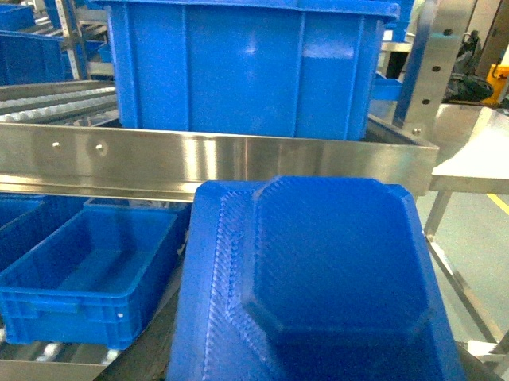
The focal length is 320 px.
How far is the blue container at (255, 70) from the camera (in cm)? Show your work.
Actual span ~ 31.4 cm
Endpoints: (114, 70), (374, 70)
Span in pixels = 374 - 114 = 260 px
Distance from the camera = focal length * actual span / span in pixels = 320 * 31.4 / 260 = 38.6 cm
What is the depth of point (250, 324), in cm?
6.5
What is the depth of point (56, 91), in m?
1.00
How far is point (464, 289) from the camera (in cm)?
118.9
